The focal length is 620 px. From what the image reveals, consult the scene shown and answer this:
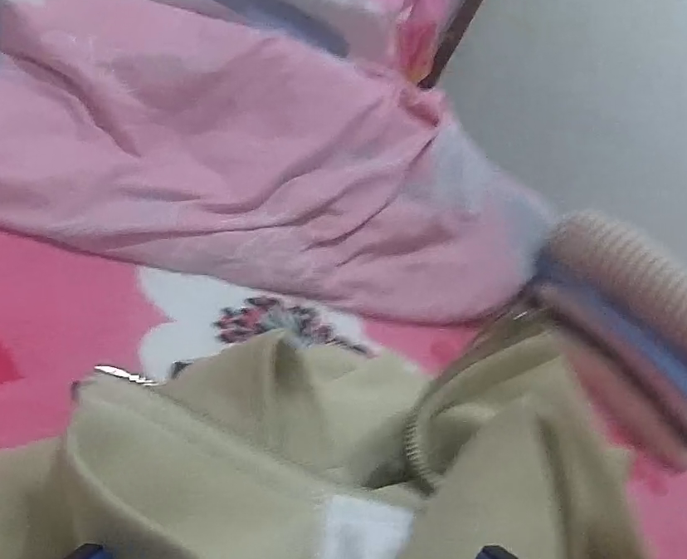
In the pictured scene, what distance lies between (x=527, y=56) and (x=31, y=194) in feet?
5.79

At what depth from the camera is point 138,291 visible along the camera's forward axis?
414 mm

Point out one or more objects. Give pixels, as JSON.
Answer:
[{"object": "crumpled beige zip-up garment", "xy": [221, 473]}]

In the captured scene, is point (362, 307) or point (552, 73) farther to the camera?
point (552, 73)

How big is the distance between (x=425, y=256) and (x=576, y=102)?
133.0 centimetres

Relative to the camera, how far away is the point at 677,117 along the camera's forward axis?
146.3 cm

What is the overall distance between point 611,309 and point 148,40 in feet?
1.88

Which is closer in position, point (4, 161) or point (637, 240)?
point (4, 161)

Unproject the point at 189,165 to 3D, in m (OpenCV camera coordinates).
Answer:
(-0.128, -0.100, 0.512)

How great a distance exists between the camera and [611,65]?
5.312 feet

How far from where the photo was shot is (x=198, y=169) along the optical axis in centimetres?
51.3

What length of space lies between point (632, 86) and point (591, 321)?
1178 millimetres

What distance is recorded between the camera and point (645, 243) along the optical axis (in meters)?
0.69

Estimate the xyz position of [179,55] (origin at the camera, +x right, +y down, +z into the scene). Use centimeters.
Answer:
(-14.0, -20.7, 52.0)

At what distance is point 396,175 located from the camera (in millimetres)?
606

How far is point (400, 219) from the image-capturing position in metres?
0.60

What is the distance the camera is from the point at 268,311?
0.48 m

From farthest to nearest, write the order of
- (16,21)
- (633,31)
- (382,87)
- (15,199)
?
1. (633,31)
2. (382,87)
3. (16,21)
4. (15,199)
